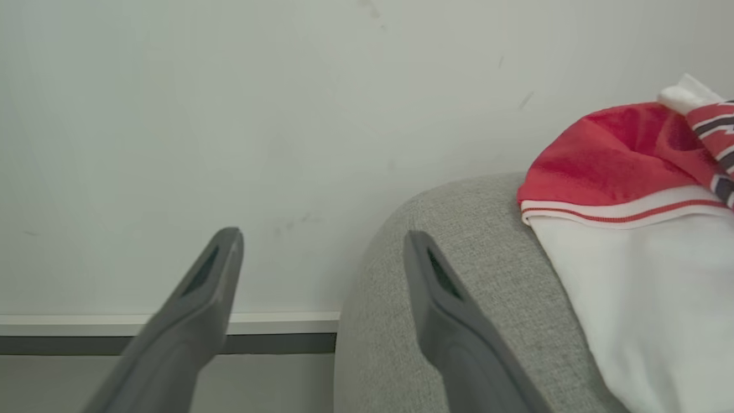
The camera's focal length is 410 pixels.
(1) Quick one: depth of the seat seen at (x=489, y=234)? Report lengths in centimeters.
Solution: 22.3 cm
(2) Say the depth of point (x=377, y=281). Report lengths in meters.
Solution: 0.249 m
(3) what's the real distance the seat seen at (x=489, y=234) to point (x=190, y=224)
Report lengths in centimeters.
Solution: 32.6 cm
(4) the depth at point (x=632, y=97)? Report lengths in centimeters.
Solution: 41.4 cm
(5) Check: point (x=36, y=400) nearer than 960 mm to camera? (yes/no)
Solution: yes
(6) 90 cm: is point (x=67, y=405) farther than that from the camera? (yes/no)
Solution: no
